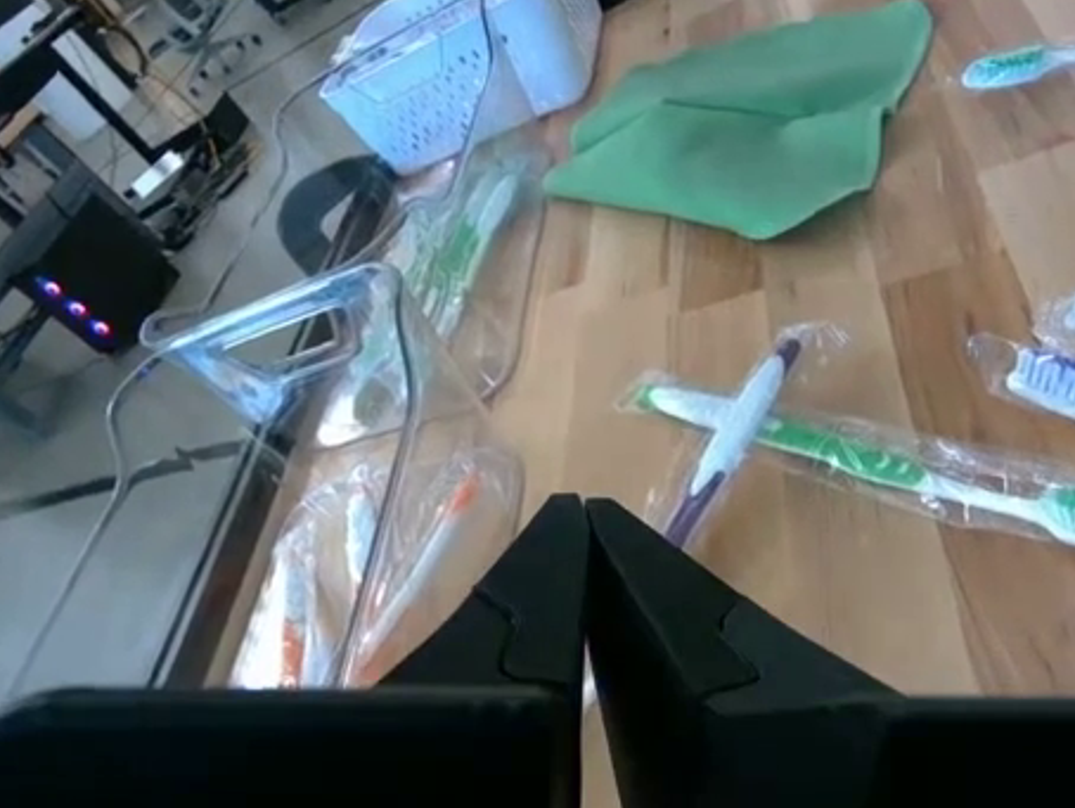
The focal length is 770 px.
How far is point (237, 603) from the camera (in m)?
0.37
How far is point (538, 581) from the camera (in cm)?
7.8
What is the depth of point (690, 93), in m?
0.43
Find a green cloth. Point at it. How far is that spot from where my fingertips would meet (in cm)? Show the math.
Where the fingertips would meet: pixel (586, 545), depth ≈ 11.0 cm
Green cloth: pixel (730, 136), depth ≈ 38.4 cm
Forward = object depth - fingertip depth = 38.4 - 11.0 = 27.4 cm
Right of the fingertips ≈ 9.8 cm
Down from the fingertips ≈ -15.7 cm
Total distance = √(forward² + right² + down²) = √(27.4² + 9.8² + (-15.7)²) = 33.1 cm
